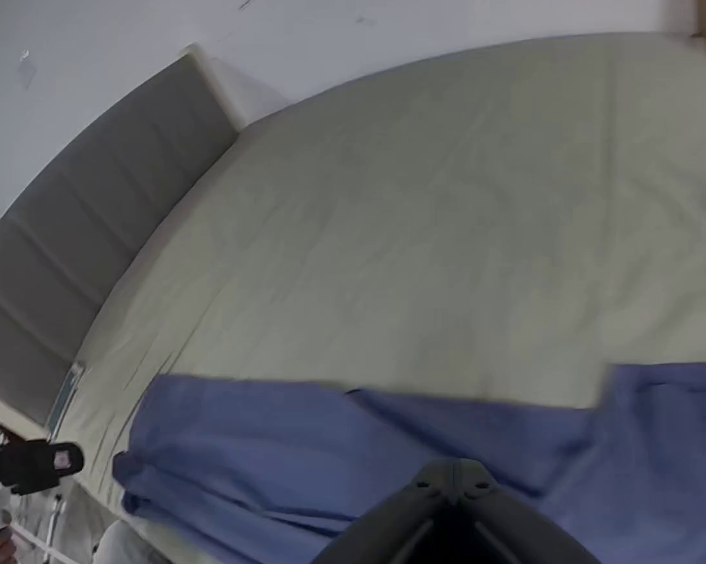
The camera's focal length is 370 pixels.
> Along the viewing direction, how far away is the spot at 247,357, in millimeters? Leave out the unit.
395
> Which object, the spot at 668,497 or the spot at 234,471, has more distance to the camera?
spot at 234,471
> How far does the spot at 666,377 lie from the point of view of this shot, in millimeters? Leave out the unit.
177
